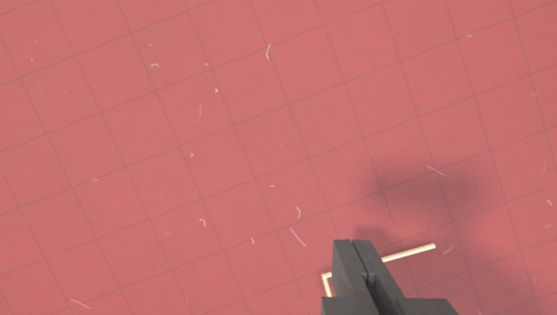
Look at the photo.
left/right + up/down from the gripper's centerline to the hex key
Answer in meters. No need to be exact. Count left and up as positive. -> [-0.03, -0.03]
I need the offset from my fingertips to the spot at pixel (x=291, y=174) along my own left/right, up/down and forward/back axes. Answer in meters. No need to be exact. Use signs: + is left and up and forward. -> [0.02, 0.02, 0.07]
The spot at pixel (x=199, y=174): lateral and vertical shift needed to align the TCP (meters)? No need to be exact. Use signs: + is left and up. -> [0.08, 0.02]
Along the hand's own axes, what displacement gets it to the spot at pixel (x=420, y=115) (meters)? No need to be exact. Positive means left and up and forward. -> [-0.05, 0.06, 0.07]
